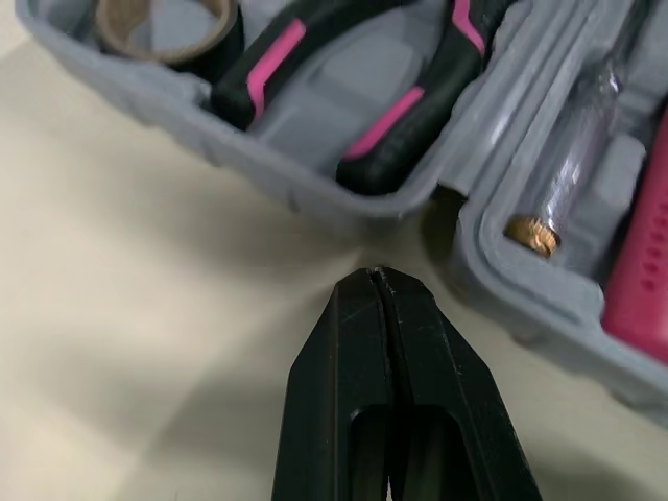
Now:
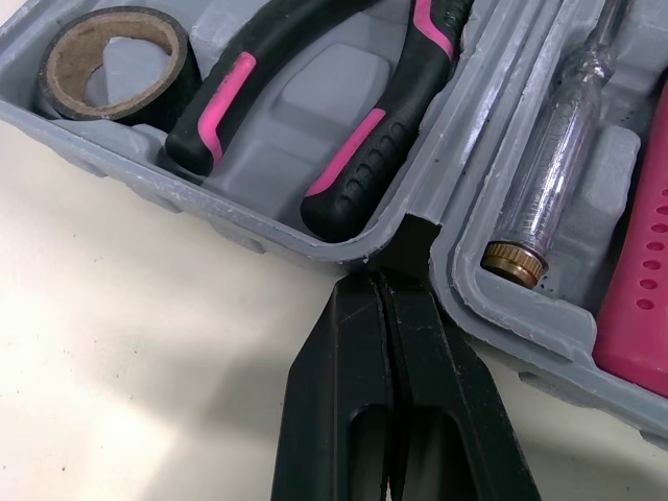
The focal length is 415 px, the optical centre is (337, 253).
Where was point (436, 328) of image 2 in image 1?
on the gripper
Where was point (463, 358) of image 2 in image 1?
on the gripper
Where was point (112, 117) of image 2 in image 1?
moved
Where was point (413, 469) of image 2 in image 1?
on the gripper
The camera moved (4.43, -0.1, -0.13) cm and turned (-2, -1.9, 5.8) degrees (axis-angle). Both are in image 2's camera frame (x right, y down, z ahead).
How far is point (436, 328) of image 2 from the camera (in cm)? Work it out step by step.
Match in image 1: it moves with the camera, so can't triangulate
Estimated depth ~ 6.9 cm
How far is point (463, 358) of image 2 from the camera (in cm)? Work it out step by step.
Match in image 1: it moves with the camera, so can't triangulate
Estimated depth ~ 6.5 cm
